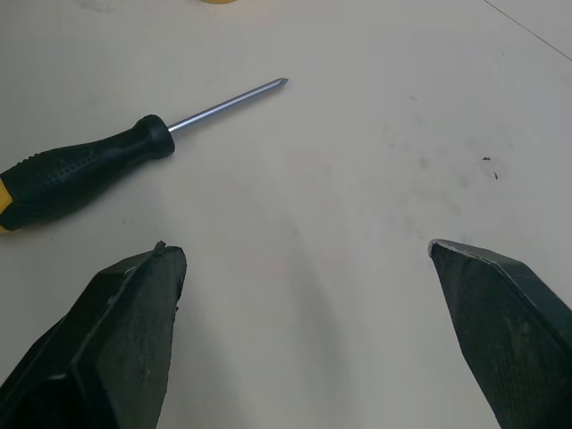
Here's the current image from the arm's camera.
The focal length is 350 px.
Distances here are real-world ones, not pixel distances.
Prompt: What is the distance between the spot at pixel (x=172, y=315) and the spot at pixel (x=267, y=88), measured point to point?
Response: 14.9 cm

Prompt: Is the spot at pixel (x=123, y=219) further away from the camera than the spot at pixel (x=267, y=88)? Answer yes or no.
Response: No

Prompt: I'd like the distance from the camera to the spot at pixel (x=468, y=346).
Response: 7.9 cm

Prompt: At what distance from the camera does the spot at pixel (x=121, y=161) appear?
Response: 15.8 cm

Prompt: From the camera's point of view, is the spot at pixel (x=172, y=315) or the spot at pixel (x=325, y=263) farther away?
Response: The spot at pixel (x=325, y=263)

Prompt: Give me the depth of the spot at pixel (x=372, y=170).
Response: 19.7 cm

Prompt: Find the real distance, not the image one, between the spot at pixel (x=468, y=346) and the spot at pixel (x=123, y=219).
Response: 14.7 cm

